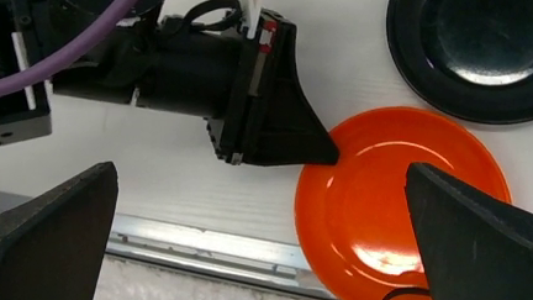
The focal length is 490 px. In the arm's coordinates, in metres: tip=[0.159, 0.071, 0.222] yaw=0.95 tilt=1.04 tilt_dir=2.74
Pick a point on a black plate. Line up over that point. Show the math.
Black plate: at (502, 19)
Where the gripper would land: (369, 176)
Gap right in the picture ≈ 0.099 m
Gap up in the picture ≈ 0.109 m
Picture right, in the arm's axes = (cos(yaw), sin(yaw)) = (cos(0.95), sin(0.95)) = (0.582, 0.813)
Picture up, in the arm's axes = (-sin(yaw), cos(yaw)) = (-0.813, 0.582)
Move = gap right × picture right + gap up × picture up = 0.099 × (0.582, 0.813) + 0.109 × (-0.813, 0.582) = (-0.031, 0.144) m
Goal = tip + move = (0.159, 0.071) + (-0.031, 0.144) = (0.128, 0.215) m
Length of the move = √((-0.031)² + 0.144²) = 0.147 m
Already lined up (within 0.02 m)? 0.147 ≥ 0.02, so no
